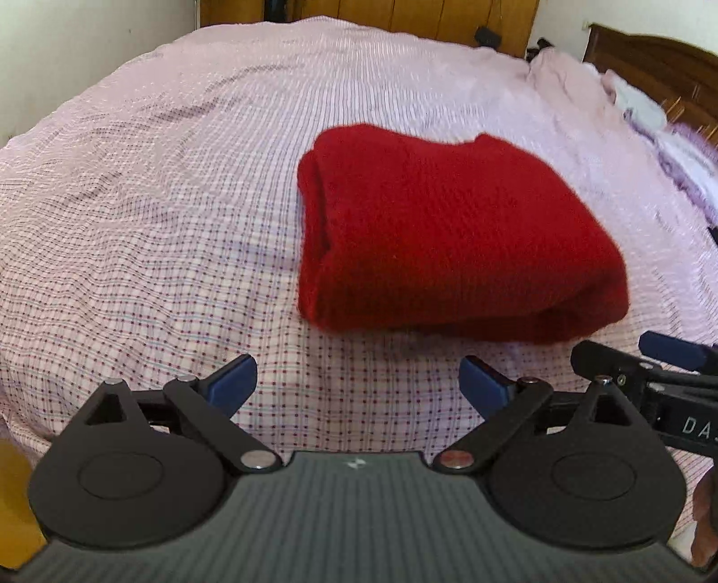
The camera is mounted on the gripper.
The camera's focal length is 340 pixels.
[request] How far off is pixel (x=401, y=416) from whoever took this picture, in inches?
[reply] It's about 7.5 inches away.
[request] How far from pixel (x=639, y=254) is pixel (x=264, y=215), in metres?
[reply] Estimated: 0.528 metres.
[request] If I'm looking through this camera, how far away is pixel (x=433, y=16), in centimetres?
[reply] The depth is 204.3 centimetres.
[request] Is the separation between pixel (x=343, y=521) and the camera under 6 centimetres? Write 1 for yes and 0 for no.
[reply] 1
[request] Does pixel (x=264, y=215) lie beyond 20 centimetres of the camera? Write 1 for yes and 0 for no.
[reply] 1
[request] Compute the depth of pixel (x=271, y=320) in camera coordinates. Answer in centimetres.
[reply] The depth is 22.1 centimetres.
